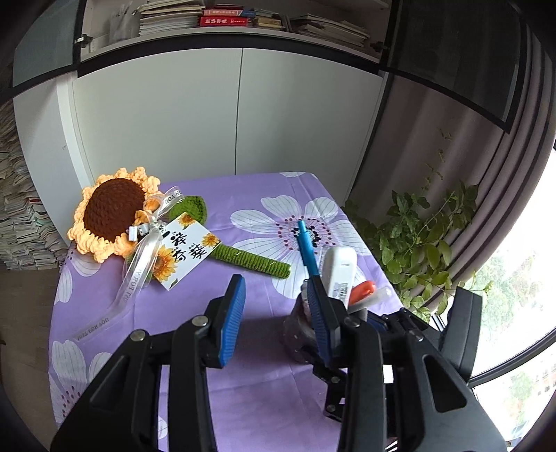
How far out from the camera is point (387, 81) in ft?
1.978

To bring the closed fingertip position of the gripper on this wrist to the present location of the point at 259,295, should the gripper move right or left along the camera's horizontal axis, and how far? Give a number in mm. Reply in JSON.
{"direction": "left", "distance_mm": 27}

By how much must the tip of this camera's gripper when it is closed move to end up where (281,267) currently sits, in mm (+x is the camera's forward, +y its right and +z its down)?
(173, 3, 23)

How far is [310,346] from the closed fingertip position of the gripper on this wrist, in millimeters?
90

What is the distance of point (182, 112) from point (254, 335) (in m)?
0.584

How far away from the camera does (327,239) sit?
0.385m

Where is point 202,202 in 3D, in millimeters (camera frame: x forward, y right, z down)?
(372, -140, -45)

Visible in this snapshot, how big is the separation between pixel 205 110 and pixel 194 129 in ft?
0.222

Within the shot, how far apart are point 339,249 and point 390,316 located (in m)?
0.121

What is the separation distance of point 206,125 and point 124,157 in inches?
11.28

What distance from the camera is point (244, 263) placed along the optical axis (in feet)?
0.992

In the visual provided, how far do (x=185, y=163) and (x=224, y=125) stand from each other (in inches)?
6.91

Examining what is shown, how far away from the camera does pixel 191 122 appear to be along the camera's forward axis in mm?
532

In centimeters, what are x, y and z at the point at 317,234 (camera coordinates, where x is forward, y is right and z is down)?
(39.0, 7.1, 1.3)

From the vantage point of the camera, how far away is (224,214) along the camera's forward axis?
0.393 m

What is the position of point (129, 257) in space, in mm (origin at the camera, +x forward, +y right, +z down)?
(249, -215, 43)

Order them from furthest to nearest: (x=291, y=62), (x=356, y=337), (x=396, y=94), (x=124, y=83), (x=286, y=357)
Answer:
1. (x=396, y=94)
2. (x=291, y=62)
3. (x=124, y=83)
4. (x=286, y=357)
5. (x=356, y=337)

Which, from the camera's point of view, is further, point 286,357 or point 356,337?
point 286,357

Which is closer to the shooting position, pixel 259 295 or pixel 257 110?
pixel 259 295

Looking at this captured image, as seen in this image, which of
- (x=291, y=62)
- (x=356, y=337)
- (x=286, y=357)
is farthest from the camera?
(x=291, y=62)

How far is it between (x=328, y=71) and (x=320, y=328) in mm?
718

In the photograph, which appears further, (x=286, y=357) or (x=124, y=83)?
(x=124, y=83)

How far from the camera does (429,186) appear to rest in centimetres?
56.5

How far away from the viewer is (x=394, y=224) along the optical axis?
545 millimetres

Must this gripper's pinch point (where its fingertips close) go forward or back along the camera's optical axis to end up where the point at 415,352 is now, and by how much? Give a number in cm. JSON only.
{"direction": "back", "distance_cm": 7.4}

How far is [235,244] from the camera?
13.57 inches

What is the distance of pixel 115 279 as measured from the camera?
0.256 meters
